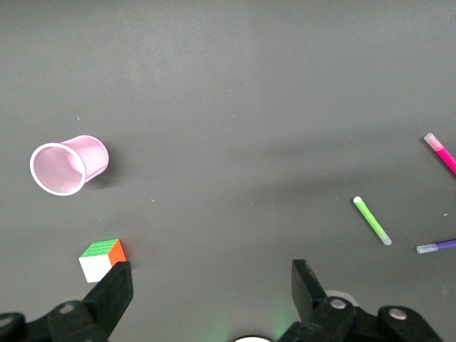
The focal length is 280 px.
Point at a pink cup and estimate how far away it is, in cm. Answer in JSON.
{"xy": [62, 167], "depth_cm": 50.6}
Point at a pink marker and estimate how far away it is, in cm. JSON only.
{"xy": [442, 152], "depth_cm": 51.7}
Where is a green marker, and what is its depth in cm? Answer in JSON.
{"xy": [358, 201], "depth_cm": 54.5}
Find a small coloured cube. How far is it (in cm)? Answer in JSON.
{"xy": [102, 256], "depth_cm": 54.0}
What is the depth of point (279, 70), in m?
0.485
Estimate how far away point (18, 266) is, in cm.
62.3
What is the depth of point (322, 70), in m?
0.483
